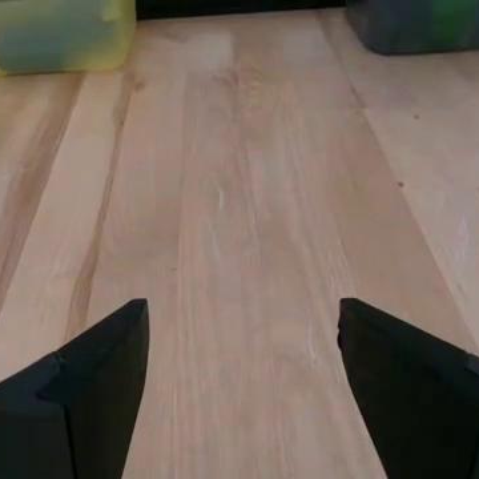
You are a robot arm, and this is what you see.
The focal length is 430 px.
<question>If we only count the gripper's forward direction, how far is the yellow bin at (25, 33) from the fingertips?
a) 31.6 centimeters
b) 66.4 centimeters</question>
<answer>a) 31.6 centimeters</answer>
<question>How far left or right of the fingertips is the yellow bin?
a) left by 16.2 centimeters
b) right by 16.2 centimeters</question>
<answer>a) left by 16.2 centimeters</answer>
<question>up/down in my cam frame to face the yellow bin
a) up
b) down</question>
<answer>a) up</answer>
